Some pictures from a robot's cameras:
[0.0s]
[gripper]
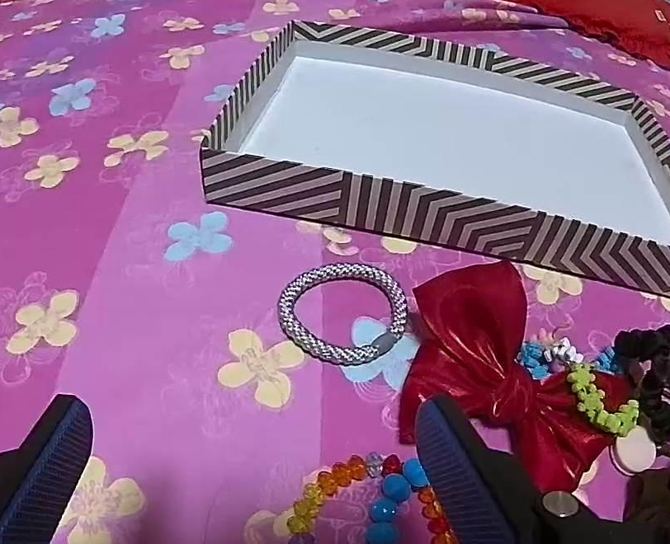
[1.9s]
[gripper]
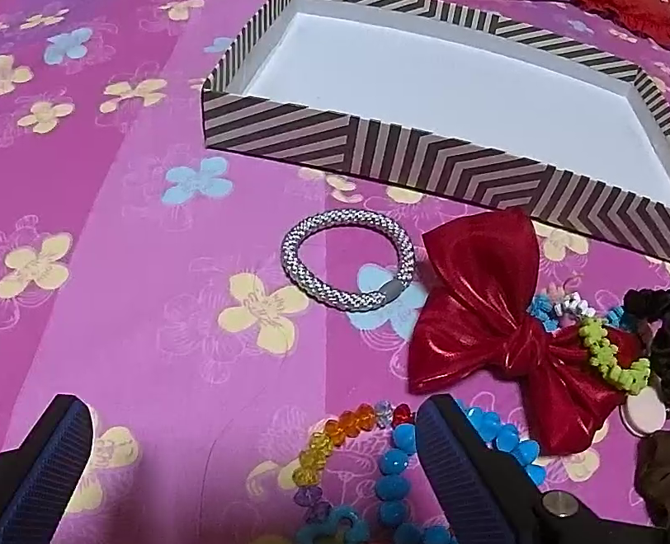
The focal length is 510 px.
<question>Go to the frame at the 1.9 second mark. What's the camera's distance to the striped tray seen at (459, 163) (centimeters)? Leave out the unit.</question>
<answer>24.4</answer>
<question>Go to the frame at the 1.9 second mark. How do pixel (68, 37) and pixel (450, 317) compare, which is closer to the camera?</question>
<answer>pixel (450, 317)</answer>
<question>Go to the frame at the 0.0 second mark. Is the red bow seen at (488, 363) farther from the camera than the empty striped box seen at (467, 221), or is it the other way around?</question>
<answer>empty striped box</answer>
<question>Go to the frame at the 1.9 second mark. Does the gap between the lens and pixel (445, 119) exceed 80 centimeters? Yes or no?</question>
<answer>No.</answer>
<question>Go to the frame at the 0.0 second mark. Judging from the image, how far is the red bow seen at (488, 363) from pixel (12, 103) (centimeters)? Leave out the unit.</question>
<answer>39.0</answer>
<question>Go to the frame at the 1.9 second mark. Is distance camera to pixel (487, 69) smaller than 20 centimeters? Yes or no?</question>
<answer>No.</answer>
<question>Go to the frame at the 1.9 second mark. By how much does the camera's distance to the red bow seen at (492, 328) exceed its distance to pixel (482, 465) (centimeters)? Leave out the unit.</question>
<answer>10.4</answer>
